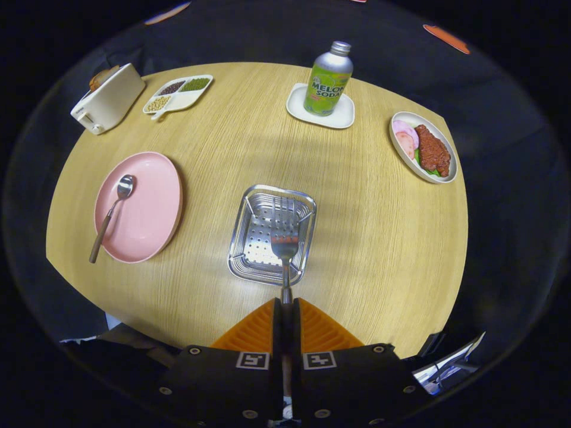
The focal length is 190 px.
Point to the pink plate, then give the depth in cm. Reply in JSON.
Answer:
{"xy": [151, 208], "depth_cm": 27.1}

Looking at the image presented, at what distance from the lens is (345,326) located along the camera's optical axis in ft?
0.832

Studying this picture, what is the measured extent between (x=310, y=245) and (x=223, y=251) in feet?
0.422

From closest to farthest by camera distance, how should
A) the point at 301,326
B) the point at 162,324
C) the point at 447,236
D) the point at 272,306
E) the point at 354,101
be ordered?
the point at 301,326 → the point at 272,306 → the point at 162,324 → the point at 447,236 → the point at 354,101

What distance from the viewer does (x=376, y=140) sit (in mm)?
336

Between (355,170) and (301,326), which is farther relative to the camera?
(355,170)

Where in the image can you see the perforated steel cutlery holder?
[259, 238]

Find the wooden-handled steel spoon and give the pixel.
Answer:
(111, 215)

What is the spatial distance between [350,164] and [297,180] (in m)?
0.102

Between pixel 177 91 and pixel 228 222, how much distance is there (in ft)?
1.316

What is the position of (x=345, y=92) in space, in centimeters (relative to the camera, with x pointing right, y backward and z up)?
(14.3, -36.6, 33.9)

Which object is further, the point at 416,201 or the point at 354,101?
the point at 354,101

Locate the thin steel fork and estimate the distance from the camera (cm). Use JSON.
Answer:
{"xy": [285, 252], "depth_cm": 16.5}

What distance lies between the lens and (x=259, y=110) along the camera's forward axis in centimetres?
33.4

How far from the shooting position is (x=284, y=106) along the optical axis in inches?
13.43

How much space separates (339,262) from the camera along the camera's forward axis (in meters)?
0.278

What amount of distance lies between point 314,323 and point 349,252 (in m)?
0.202

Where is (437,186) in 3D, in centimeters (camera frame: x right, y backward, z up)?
(32.8, -32.5, 7.2)

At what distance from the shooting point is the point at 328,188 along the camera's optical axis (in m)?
0.304

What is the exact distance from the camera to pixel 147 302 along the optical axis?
243mm

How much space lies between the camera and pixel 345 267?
0.277 metres
